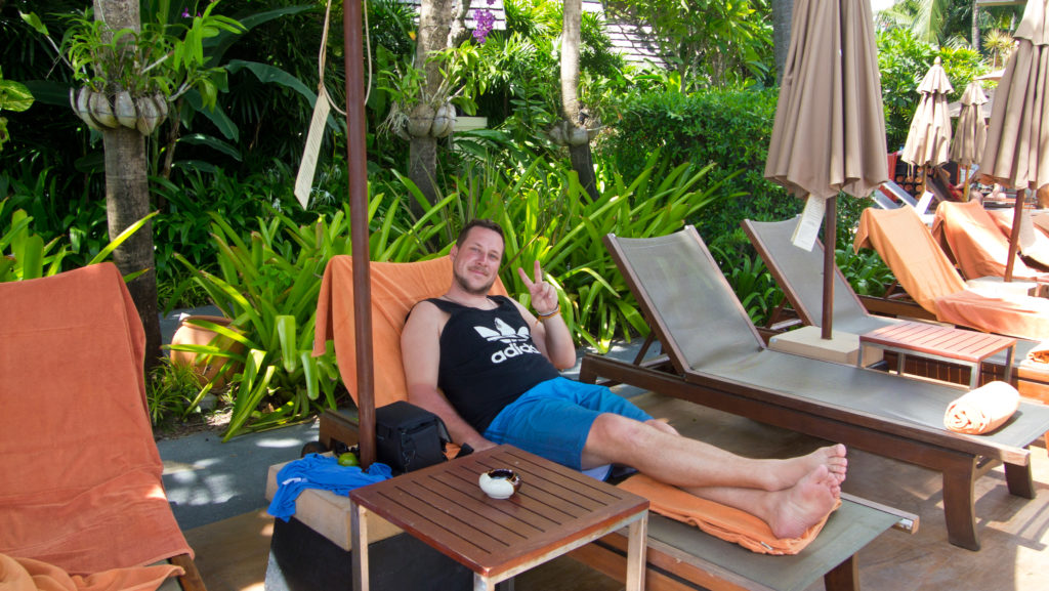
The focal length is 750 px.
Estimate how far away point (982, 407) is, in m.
2.752
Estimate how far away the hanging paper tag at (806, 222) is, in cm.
370.3
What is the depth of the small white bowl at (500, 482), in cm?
182.6
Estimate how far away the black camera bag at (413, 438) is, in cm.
217.6
